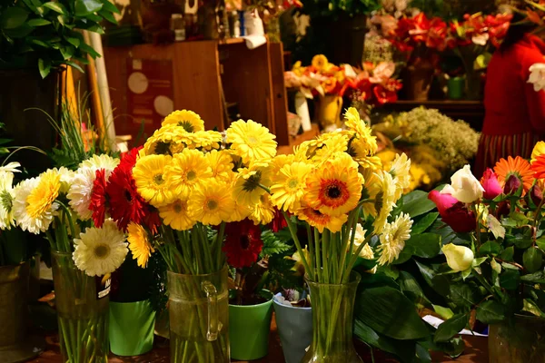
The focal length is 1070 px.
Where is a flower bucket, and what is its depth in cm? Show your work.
Location: (250, 330)
Edge pixels: (244, 359), (254, 305)
Size in the image = sqrt((254 - 244)^2 + (359 - 305)^2) = 55 px
Actual size: about 11.0 cm
Depth = focal length * actual size / size in the image = 1070 * 11.0 / 55 = 214.0 cm
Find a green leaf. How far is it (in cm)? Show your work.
Location: (389, 313)
Edge pixels: (357, 296), (428, 335)
Size in the image = sqrt((428 - 357)^2 + (335 - 296)^2) = 81 px
Actual size: about 15.4 cm
Depth = focal length * actual size / size in the image = 1070 * 15.4 / 81 = 203.4 cm
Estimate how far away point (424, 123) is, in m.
4.70
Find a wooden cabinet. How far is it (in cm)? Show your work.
Location: (208, 83)
Edge pixels: (108, 75), (284, 88)
Size in the image = sqrt((284 - 108)^2 + (88 - 75)^2) = 176 px
Actual size: about 66.1 cm
Depth = focal length * actual size / size in the image = 1070 * 66.1 / 176 = 401.9 cm
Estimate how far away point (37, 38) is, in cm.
235.5
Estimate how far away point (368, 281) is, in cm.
210.0
